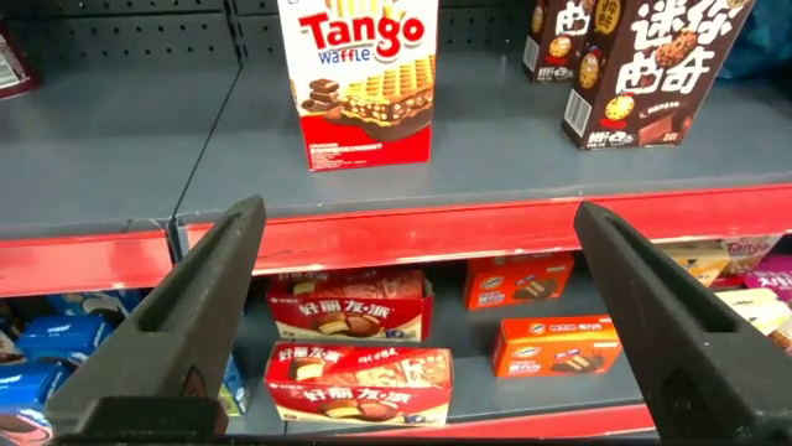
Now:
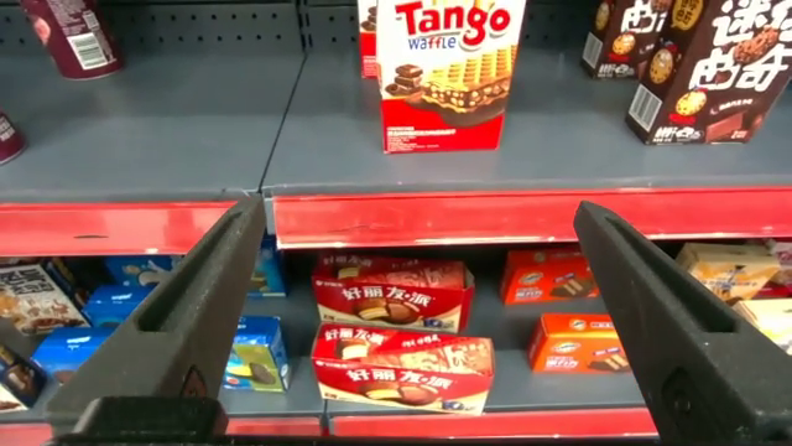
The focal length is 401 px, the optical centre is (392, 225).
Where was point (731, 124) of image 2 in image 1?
[662, 127]
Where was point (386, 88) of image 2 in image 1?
[302, 104]
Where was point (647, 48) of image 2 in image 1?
[581, 51]
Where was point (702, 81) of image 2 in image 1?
[628, 85]
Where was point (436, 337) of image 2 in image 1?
[393, 351]
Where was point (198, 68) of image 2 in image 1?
[124, 85]
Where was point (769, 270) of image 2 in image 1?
[720, 262]
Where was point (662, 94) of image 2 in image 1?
[591, 99]
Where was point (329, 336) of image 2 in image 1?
[283, 356]
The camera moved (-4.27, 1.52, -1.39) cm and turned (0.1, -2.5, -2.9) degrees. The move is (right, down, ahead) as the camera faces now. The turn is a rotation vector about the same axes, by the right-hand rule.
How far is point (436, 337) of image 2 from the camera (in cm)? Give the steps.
Match in image 1: (393, 351)
Lens distortion: small
Corrected for the turn = (393, 351) rotated by (-0.1, 2.5, 2.9) degrees = (404, 352)
Disparity in x = 404 - 436 = -32 px
Pixels from centre = 404 - 392 = 12 px
Depth = (focal length · move right - pixels from centre · move ahead) / disparity = (401 · (-4.27) - 12 · (-1.39)) / (-32) = (-1712.27 - (-16.68)) / (-32) = -1695.59 / (-32) = 53.0 cm
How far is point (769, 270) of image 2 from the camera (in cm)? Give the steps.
Match in image 1: (720, 262)
Lens distortion: small
Corrected for the turn = (720, 262) rotated by (-0.1, 2.5, 2.9) degrees = (748, 282)
Disparity in x = 748 - 769 = -21 px
Pixels from centre = 748 - 392 = 356 px
Depth = (focal length · move right - pixels from centre · move ahead) / disparity = (401 · (-4.27) - 356 · (-1.39)) / (-21) = (-1712.27 - (-494.84)) / (-21) = -1217.43 / (-21) = 58.0 cm
